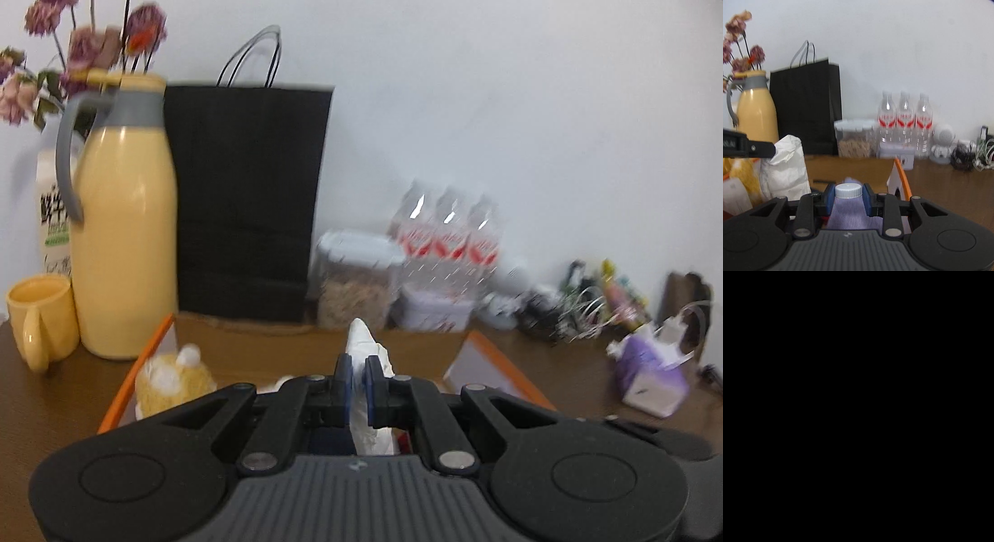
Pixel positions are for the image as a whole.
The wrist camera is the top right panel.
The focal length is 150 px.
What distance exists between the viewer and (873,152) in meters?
0.46

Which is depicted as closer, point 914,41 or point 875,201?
point 875,201

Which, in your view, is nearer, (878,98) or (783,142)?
(783,142)

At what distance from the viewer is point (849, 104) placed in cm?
56.5

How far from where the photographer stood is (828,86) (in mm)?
440

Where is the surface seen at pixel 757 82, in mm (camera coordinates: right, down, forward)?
(-298, -167, 376)

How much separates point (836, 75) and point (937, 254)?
1.744 feet

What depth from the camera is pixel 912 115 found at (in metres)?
0.49

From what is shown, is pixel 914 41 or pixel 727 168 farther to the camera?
pixel 914 41

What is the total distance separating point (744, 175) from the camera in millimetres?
209

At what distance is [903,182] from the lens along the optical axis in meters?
0.23

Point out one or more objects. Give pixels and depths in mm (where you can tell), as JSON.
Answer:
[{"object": "crumpled white paper bag", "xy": [786, 167], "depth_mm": 183}, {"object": "open cardboard box", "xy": [848, 169], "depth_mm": 339}, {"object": "brown wooden table", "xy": [952, 183], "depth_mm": 339}, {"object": "white bottle cap", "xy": [848, 190], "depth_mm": 122}, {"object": "lilac cloth", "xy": [854, 217]}]

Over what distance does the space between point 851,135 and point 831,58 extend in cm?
32.5

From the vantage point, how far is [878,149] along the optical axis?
0.47 meters

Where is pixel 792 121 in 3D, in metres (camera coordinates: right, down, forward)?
(-0.226, -0.053, 0.499)

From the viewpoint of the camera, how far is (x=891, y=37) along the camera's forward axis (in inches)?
19.00

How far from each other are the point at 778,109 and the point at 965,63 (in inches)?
28.74

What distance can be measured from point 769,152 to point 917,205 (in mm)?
157
